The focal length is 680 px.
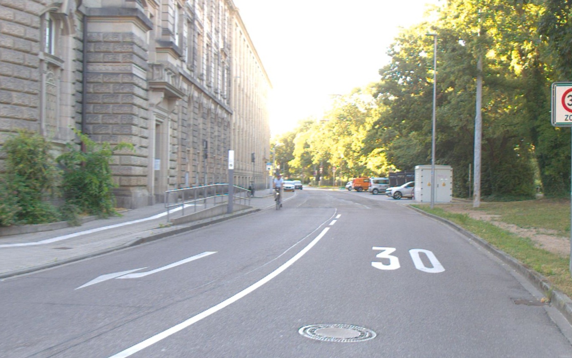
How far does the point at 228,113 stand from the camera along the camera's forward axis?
5739 centimetres

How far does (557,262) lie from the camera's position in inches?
477

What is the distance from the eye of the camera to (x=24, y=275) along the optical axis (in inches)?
425

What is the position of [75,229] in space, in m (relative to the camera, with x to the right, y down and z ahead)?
(-5.43, 1.23, 17.55)

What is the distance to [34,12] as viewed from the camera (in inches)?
728

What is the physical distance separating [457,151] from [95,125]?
3617cm

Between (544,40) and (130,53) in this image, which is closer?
(544,40)

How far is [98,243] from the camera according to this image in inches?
601

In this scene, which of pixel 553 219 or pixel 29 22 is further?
pixel 553 219

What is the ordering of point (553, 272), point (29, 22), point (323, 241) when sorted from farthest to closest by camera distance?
point (29, 22), point (323, 241), point (553, 272)

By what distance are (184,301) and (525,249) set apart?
8733 mm

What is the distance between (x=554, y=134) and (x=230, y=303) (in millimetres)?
29934

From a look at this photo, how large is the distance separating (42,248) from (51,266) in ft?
8.49

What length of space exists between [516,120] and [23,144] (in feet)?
89.5

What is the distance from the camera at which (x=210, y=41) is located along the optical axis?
48.9 m

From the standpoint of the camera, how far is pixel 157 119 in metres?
27.6

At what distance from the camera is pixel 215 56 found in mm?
51981

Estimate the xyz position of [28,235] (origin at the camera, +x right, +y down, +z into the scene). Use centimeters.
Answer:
(-609, 126, 1612)

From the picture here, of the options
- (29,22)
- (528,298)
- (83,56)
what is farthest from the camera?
(83,56)

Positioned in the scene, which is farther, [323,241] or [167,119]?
[167,119]

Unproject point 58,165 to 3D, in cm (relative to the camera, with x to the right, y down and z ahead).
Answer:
(-675, -37, 2022)

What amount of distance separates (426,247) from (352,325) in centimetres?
873

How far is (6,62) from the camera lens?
17.7 metres
